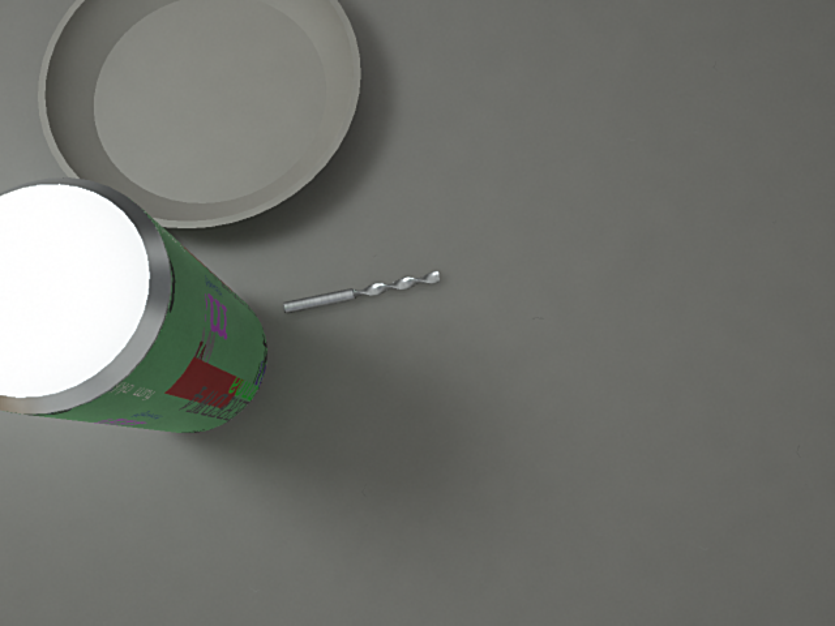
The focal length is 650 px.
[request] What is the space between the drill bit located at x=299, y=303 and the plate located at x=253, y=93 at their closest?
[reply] 40 mm.
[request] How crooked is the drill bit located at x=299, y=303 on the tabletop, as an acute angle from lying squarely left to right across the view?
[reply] 12 deg.
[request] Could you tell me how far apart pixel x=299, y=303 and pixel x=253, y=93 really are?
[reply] 110 mm.
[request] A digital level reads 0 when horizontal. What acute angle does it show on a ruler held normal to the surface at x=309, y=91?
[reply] 90 deg.
